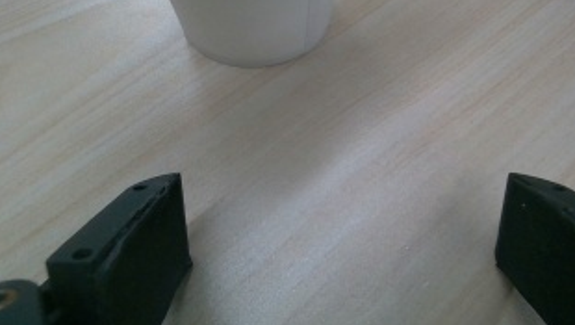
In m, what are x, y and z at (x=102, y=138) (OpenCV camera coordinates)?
(-0.056, -0.007, 0.124)

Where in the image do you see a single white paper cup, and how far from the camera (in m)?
(249, 4), 0.113 m

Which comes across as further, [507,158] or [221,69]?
[221,69]

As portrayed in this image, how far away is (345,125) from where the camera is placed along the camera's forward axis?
124 mm

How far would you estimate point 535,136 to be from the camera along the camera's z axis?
0.120 metres

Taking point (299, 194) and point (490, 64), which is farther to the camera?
point (490, 64)

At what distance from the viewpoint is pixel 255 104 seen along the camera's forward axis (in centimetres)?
12.8

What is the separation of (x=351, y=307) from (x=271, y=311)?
0.064 ft

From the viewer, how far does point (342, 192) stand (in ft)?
0.370

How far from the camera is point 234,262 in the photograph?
0.104m

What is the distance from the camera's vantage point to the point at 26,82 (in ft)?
0.445

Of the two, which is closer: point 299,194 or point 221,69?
point 299,194

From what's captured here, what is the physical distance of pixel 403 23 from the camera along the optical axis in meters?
0.146

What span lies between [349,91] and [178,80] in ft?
0.184

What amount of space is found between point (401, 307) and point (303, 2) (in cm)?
8.8

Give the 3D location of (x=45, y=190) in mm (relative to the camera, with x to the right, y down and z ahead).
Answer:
(-69, 8, 116)

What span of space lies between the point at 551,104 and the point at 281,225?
0.095 meters

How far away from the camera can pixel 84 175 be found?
117 millimetres
